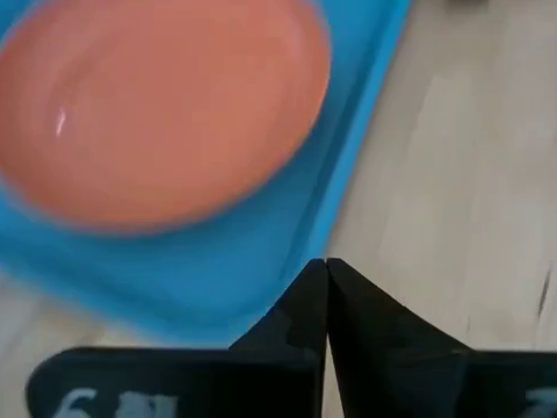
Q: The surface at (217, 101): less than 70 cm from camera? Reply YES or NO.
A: YES
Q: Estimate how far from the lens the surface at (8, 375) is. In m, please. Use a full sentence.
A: The range from the camera to the surface at (8, 375) is 0.238 m.
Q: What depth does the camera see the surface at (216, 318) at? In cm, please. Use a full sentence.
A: The z-distance from the camera to the surface at (216, 318) is 23.1 cm.
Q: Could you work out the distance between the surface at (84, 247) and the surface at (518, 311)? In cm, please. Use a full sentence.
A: The real-world distance between the surface at (84, 247) and the surface at (518, 311) is approximately 28.3 cm.
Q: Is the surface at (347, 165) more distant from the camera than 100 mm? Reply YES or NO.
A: YES
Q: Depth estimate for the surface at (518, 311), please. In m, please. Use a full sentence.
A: The distance from the camera to the surface at (518, 311) is 0.225 m.
